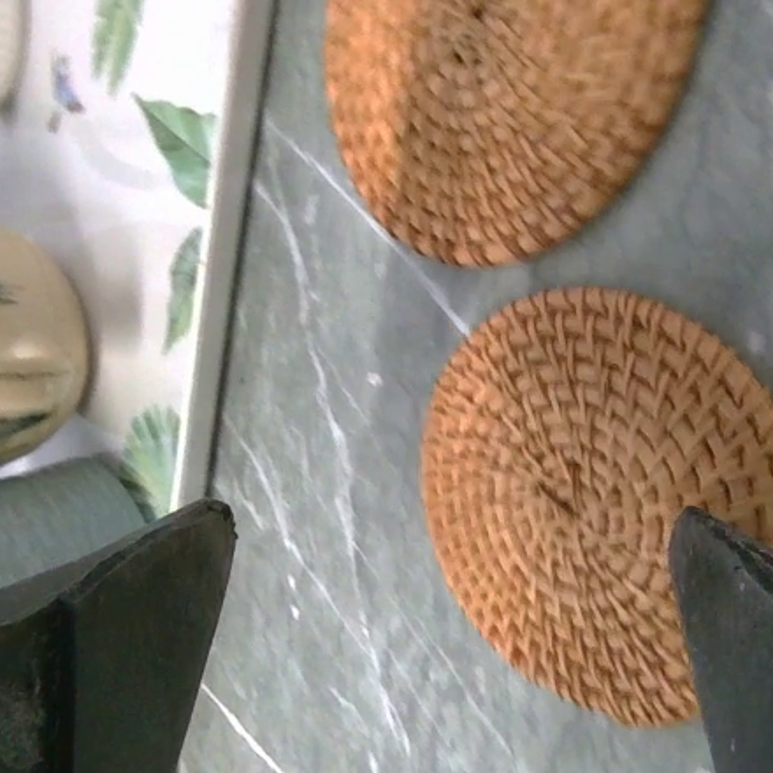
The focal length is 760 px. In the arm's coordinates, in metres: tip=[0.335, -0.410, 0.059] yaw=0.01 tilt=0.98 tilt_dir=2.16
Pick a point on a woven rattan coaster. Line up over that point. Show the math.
Woven rattan coaster: at (615, 501)
Spot straight below the gripper: (545, 489)
Error right in the picture ≈ 0.019 m
Error up in the picture ≈ 0.000 m
Picture right, in the arm's axes = (cos(yaw), sin(yaw)) = (cos(0.01), sin(0.01)) = (1.000, 0.010)
Picture up, in the arm's axes = (-sin(yaw), cos(yaw)) = (-0.010, 1.000)
Move = error right × picture right + error up × picture up = 0.019 × (1.000, 0.010) + 0.000 × (-0.010, 1.000) = (0.019, 0.000) m
Target = tip + move = (0.335, -0.410) + (0.019, 0.000) = (0.354, -0.410) m
Length of the move = √(0.019² + 0.000²) = 0.019 m
Lined up before moving (within 0.02 m)? 0.019 < 0.02, so yes
